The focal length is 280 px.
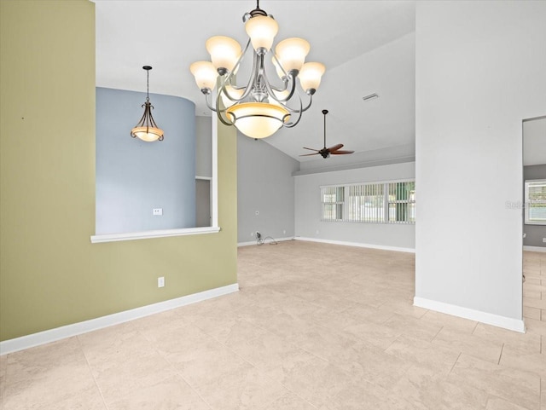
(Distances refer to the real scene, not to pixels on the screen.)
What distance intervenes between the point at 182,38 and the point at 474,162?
3.77 m

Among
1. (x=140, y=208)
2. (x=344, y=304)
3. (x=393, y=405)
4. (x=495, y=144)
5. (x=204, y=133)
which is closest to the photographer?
(x=393, y=405)

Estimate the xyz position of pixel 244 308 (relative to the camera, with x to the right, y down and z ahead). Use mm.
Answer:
(-331, 1205, 3219)

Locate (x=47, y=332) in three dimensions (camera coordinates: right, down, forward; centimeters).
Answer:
(-198, 112, 245)

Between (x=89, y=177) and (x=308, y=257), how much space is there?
4872mm

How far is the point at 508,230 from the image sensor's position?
8.91ft

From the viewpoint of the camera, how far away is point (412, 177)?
7207 millimetres

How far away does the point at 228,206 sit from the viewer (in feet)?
12.6

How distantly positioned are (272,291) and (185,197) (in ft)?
9.82

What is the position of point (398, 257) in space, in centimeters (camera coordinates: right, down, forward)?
(293, 123, 648)

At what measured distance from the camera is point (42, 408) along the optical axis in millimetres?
1641

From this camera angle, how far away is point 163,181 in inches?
218

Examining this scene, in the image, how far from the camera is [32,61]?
2.40 metres

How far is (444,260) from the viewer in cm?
313

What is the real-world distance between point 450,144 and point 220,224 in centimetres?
291

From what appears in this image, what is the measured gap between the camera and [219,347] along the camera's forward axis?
2.34 meters

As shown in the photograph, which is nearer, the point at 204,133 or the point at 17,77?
the point at 17,77

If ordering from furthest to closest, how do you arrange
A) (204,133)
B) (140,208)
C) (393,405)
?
(204,133)
(140,208)
(393,405)

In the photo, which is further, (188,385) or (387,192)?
(387,192)

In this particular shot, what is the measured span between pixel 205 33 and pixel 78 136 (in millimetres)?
2027

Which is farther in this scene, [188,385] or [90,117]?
[90,117]

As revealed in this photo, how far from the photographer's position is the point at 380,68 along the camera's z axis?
490cm

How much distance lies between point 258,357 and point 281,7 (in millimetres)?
3521
